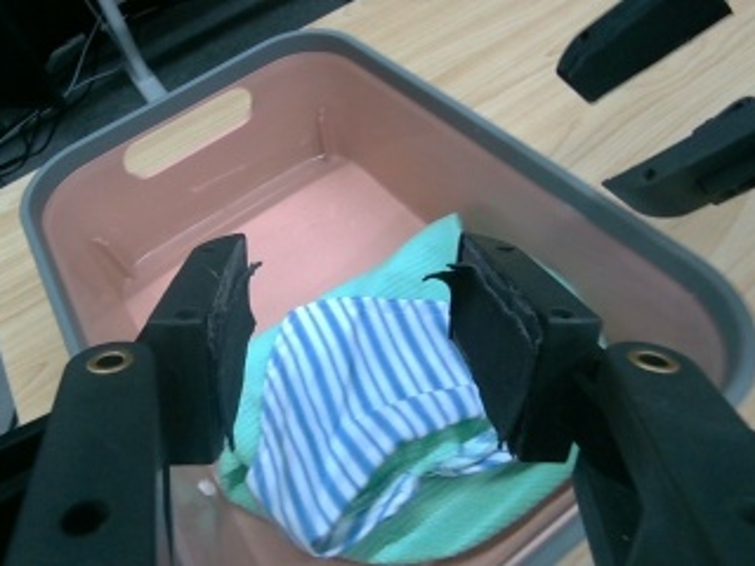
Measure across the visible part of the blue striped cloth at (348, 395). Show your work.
Actual size ≈ 9.8 cm
Edge pixels: (312, 305), (395, 513)
Apparent size = √((395 - 312)² + (513 - 305)²) = 224 px
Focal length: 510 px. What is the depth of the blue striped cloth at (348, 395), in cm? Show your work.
Depth = focal length × actual size / apparent size = 510 × 9.8 / 224 = 22.3 cm
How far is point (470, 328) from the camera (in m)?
0.104
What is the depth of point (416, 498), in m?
0.211
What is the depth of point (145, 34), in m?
1.868
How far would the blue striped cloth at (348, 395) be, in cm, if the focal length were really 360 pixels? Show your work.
Depth = focal length × actual size / apparent size = 360 × 9.8 / 224 = 15.8 cm
